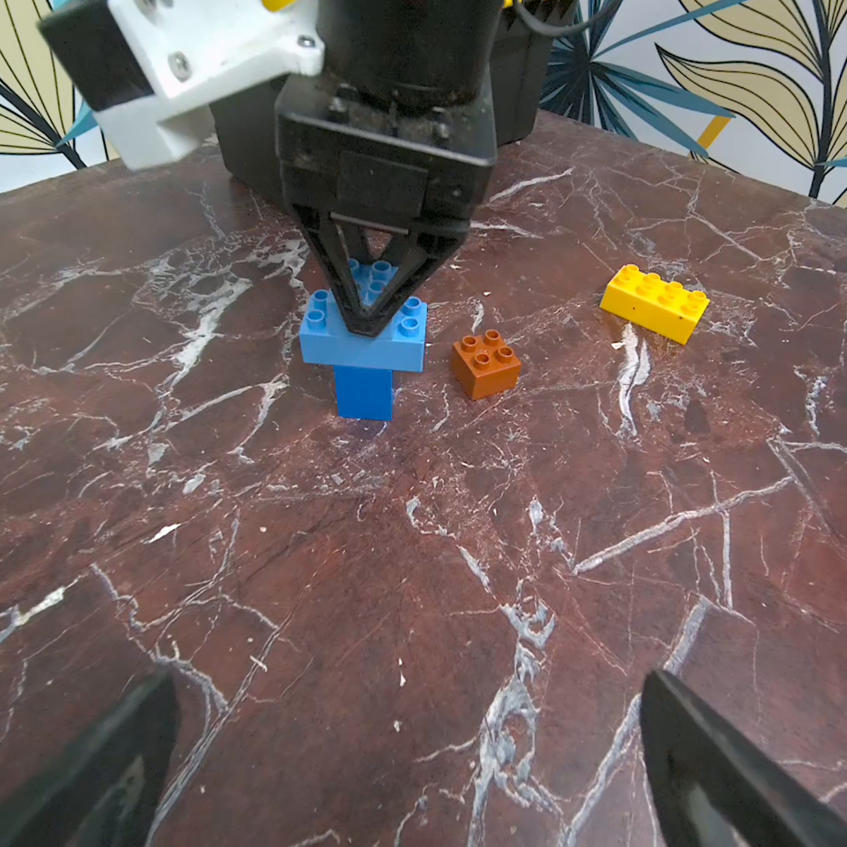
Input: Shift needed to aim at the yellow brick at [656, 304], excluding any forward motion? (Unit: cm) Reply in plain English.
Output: You point straight at the yellow brick at [656, 304] after moving 17.6cm to the right and 0.5cm up.
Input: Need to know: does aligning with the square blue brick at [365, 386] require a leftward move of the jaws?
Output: Yes.
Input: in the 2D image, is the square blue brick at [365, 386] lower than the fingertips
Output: No.
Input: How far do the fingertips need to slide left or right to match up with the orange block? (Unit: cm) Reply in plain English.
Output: Laterally, the orange block lies away from the gripper tips by 4.9cm to the right.
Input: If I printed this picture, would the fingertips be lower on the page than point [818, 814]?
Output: No.
